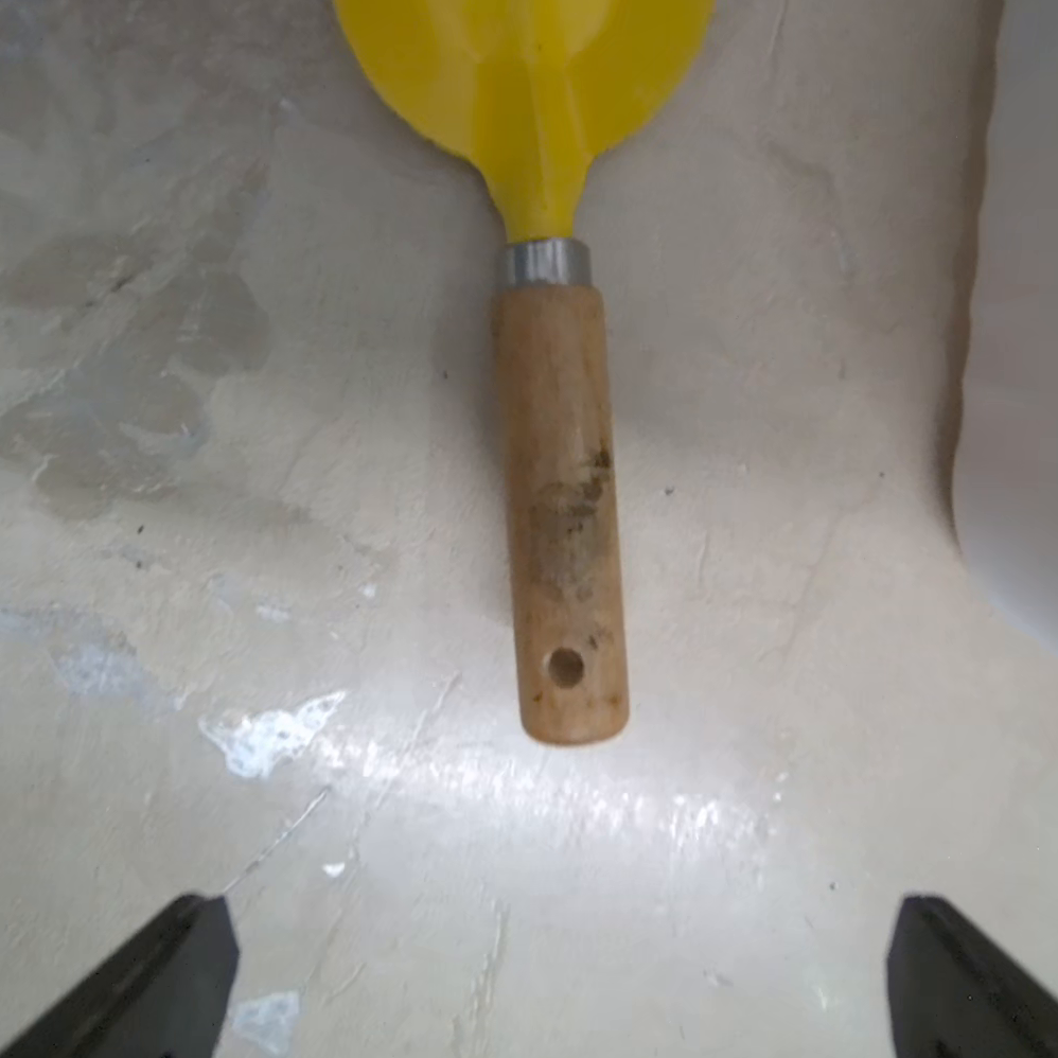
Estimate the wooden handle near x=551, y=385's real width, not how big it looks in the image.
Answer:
I'd say 2.0 cm.
